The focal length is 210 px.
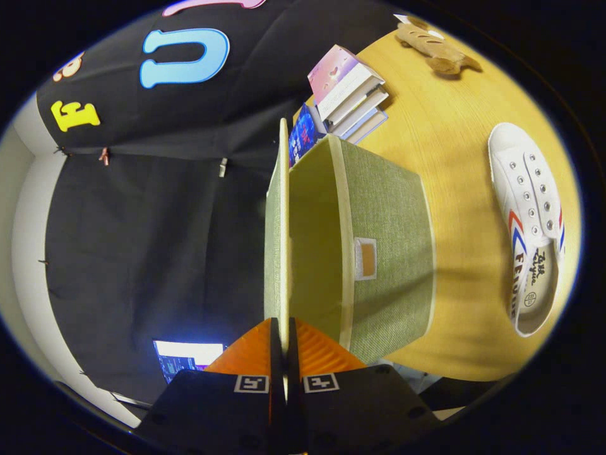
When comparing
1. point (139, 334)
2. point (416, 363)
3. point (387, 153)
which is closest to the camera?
point (416, 363)

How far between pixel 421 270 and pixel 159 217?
1015 mm

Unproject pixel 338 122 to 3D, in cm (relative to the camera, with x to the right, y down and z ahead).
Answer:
(7.4, -23.8, 36.1)

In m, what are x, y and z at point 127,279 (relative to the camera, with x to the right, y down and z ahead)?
(-0.840, 0.278, 0.701)

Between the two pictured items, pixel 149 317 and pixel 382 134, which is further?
pixel 149 317

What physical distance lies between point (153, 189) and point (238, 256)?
577 mm

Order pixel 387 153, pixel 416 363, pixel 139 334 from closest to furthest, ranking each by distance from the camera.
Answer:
pixel 416 363 → pixel 387 153 → pixel 139 334

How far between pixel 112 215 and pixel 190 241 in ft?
1.567

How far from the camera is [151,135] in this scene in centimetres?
70.8

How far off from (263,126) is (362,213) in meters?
0.895

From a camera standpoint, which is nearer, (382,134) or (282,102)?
(382,134)

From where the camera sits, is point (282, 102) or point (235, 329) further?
point (235, 329)

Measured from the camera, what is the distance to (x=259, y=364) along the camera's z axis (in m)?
0.075

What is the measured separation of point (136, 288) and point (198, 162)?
2.589ft

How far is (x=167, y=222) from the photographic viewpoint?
0.822 meters

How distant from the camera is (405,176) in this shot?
250 millimetres

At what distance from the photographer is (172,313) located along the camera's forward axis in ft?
2.524

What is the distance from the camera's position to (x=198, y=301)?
0.833m

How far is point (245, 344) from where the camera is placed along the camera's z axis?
94mm

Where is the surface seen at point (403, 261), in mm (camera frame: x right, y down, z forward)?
(112, 42, 208)

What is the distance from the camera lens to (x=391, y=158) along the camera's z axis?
13.29 inches

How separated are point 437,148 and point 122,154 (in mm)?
1306

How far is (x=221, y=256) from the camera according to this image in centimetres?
90.4
